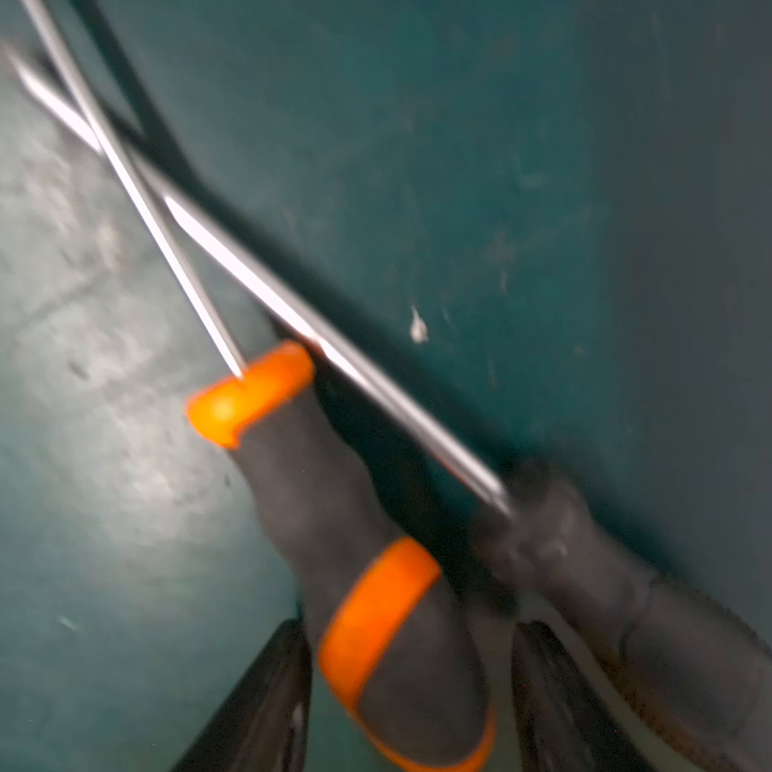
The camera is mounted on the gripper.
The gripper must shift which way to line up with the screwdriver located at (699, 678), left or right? Right
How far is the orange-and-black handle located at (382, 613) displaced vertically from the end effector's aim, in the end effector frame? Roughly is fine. Up: 24 mm
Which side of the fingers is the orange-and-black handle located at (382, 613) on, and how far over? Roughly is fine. Left: 6 mm
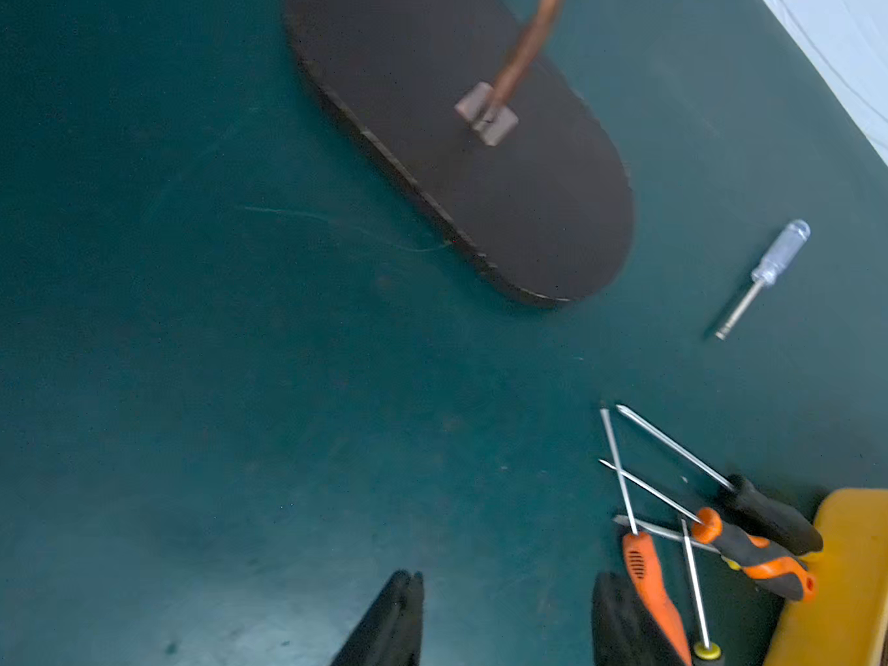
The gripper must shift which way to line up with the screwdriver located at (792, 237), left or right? Right
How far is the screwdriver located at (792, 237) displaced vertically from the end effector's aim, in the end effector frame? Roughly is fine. Up: 6 mm
